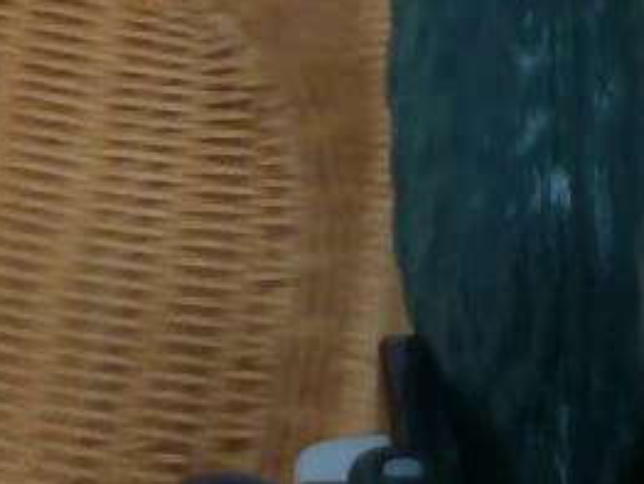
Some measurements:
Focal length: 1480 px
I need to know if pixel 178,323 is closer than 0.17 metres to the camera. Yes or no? no
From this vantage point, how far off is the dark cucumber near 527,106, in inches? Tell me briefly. In this image, the depth of the dark cucumber near 527,106 is roughly 6.5 inches.
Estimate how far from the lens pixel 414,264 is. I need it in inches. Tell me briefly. Pixel 414,264 sits 6.9 inches from the camera.
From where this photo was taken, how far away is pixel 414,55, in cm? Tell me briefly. The distance from the camera to pixel 414,55 is 17.3 centimetres.
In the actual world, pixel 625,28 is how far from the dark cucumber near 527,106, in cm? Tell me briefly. Measured in 3D, the distance from pixel 625,28 to the dark cucumber near 527,106 is 1.4 centimetres.
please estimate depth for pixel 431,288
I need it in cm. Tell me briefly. The camera is separated from pixel 431,288 by 17.3 centimetres.
